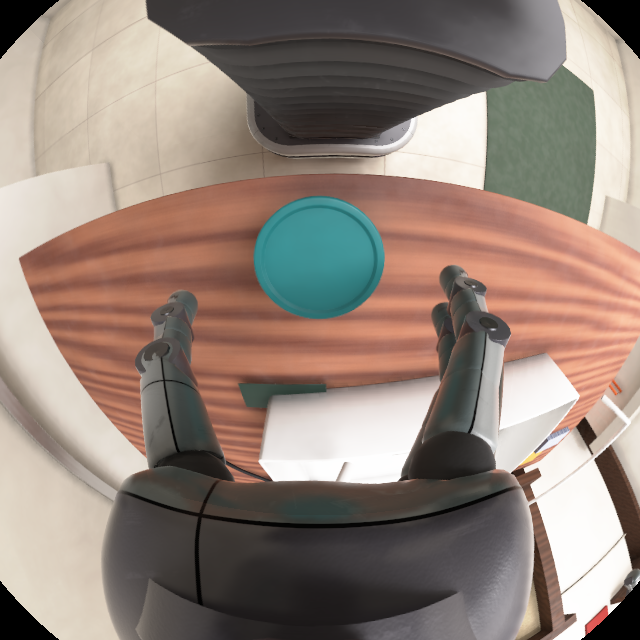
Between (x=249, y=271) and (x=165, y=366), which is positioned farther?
(x=249, y=271)

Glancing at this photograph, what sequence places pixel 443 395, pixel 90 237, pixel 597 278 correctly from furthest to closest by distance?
pixel 597 278
pixel 90 237
pixel 443 395

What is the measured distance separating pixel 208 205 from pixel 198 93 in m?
0.923

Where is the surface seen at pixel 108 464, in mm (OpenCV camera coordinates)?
(-935, 639, 682)

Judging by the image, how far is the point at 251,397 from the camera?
0.334 metres

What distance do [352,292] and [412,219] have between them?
0.109m

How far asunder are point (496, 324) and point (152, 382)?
0.113 m

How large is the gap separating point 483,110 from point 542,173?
0.431 metres

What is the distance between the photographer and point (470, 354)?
0.193 feet

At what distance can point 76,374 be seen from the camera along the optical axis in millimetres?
352

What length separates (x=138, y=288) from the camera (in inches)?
9.73

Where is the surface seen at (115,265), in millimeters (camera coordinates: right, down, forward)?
(-251, -67, 228)

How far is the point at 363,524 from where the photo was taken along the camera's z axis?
0.024 metres

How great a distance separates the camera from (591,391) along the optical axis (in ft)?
1.392

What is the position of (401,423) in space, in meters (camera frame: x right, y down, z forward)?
(0.097, 0.123, 0.268)

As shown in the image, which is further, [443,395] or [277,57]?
[277,57]

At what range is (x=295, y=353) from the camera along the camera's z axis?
30.0 centimetres

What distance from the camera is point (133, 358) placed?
0.313 metres

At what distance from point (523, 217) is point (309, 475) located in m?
0.628

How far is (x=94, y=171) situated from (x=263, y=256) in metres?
1.193

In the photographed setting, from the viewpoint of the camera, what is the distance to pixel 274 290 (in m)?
0.165

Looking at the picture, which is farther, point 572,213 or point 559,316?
point 572,213

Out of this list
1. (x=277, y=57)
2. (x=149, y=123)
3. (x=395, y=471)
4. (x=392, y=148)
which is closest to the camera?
(x=277, y=57)
